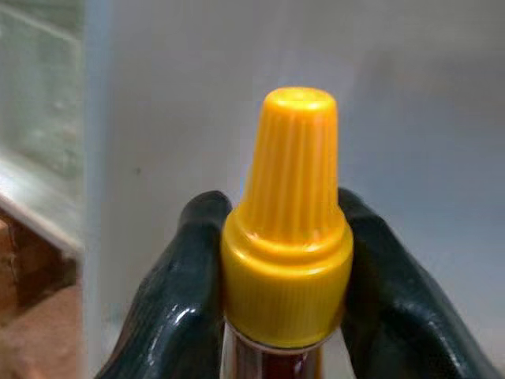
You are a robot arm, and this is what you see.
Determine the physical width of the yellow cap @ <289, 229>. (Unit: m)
0.024 meters.
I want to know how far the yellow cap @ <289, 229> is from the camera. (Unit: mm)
59 millimeters.
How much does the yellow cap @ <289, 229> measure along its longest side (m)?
0.053 meters.
